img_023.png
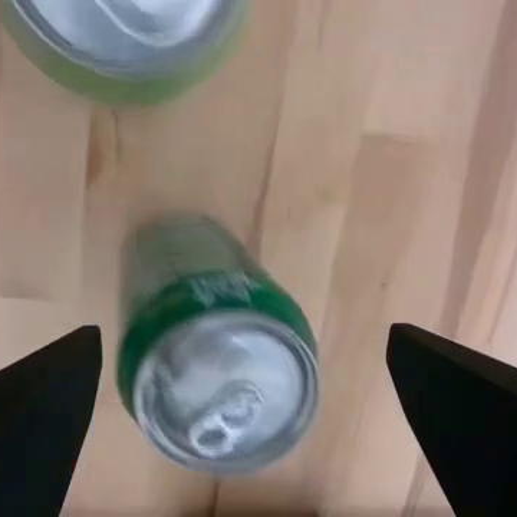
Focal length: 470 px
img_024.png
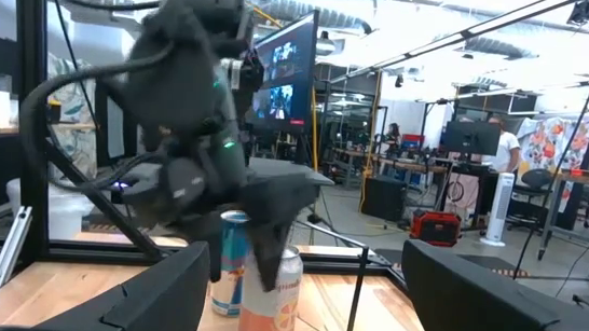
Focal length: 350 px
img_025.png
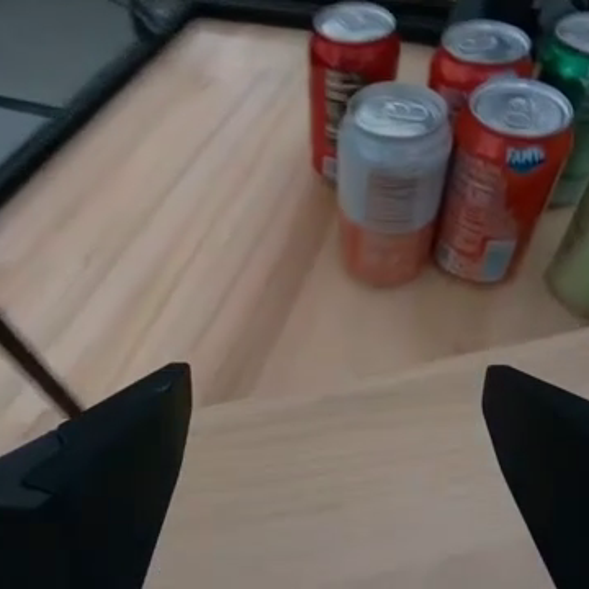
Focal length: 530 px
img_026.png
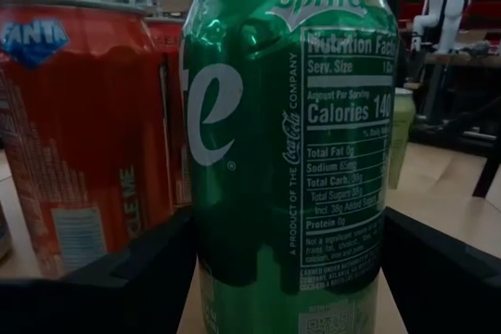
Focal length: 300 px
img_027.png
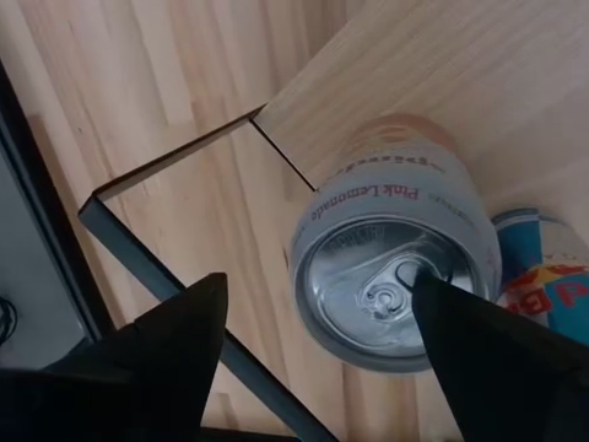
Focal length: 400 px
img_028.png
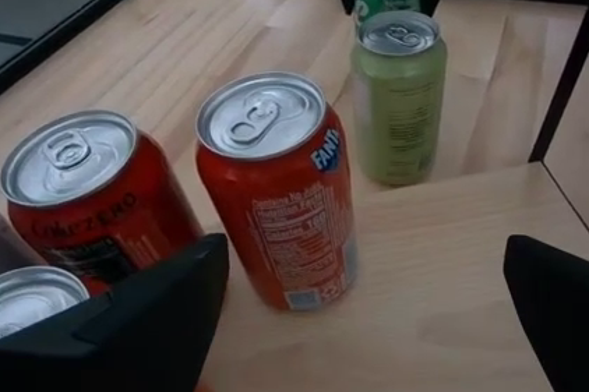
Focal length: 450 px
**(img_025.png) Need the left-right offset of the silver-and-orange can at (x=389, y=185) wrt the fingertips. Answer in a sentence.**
Laterally, the silver-and-orange can at (x=389, y=185) lies away from the gripper tips by 0.043 m to the right.

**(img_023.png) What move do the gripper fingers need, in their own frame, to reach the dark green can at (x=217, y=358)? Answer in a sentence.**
The arm brings its fingertips to the dark green can at (x=217, y=358) by translating the gripper 0.008 m to the left, 0.012 m down and 0.012 m forward.

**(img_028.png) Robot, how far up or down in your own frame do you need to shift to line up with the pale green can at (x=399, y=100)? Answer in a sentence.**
On the wrist cam picture, the pale green can at (x=399, y=100) is away from where the fingers aim, vertically, by 0.002 m up.

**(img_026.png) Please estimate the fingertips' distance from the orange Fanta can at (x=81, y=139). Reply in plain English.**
Straight-line range from the fingertips to the orange Fanta can at (x=81, y=139): 0.082 m.

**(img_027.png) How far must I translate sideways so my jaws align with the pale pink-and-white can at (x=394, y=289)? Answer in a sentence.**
Seen from the wrist camera, the pale pink-and-white can at (x=394, y=289) is offset from the fingertips by 0.020 m to the right.

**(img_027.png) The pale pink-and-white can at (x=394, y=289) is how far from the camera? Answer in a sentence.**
The pale pink-and-white can at (x=394, y=289) has a depth from the camera of 0.116 m.

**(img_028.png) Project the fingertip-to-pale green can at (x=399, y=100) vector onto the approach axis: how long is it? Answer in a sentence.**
Depth-wise, along the approach, the pale green can at (x=399, y=100) lies in front of the fingers by 0.203 m.

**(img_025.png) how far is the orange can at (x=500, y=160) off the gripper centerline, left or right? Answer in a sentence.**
The side offset from the fingertips to the orange can at (x=500, y=160) works out to 0.100 m to the right.

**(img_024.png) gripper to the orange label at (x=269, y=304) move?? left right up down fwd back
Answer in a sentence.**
Relative to the gripper's fingertips, the orange label at (x=269, y=304) is positioned 0.019 m to the left, 0.194 m down and 0.221 m forward.

